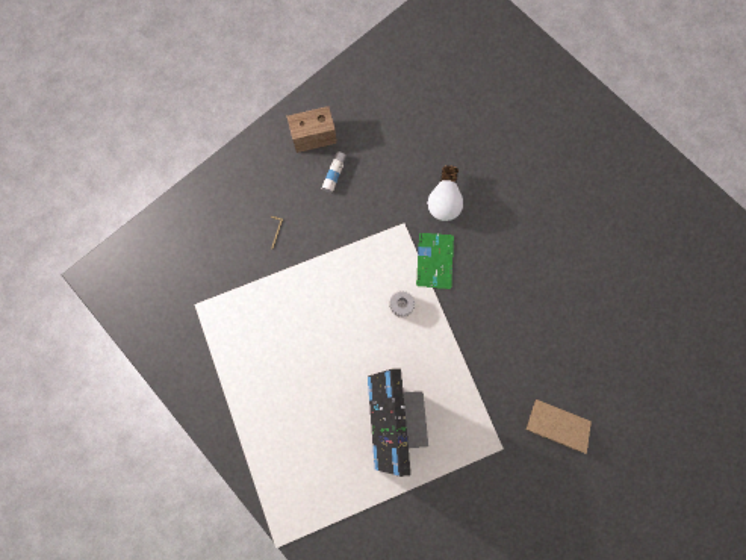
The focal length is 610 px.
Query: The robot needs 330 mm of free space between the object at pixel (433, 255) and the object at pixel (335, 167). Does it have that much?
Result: No
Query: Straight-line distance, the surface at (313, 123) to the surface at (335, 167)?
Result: 76 mm
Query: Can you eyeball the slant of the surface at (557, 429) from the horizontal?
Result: 23°
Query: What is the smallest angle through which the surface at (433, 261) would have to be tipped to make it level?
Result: 0°
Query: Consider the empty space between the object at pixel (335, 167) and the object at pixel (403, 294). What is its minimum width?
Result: 191 mm
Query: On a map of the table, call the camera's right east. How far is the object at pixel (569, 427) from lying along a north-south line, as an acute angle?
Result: 70°
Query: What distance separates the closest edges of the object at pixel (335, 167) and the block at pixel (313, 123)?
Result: 21 mm
